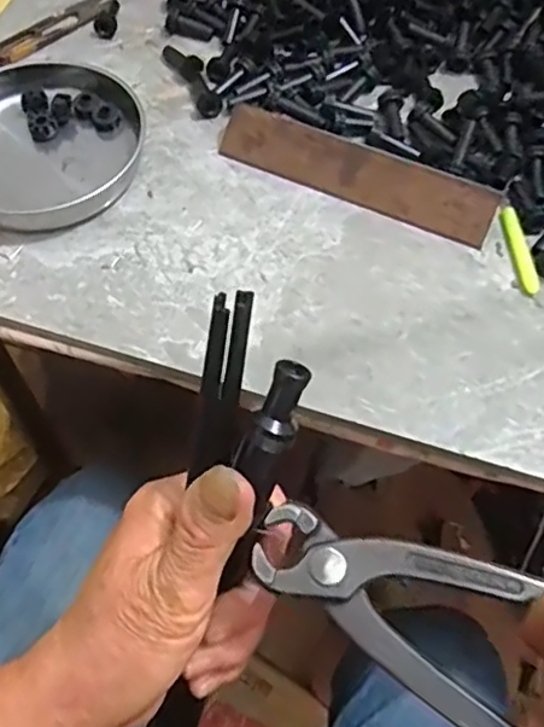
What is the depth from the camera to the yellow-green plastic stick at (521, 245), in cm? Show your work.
Edges: (504, 205), (533, 297)
Real size across the view ≈ 5.9 cm
Size in pixels = √((533 - 504)² + (297 - 205)²) = 96 px
Focal length ≈ 680 px
Distance from the camera = focal length × real size / size in pixels = 680 × 5.9 / 96 = 41.8 cm
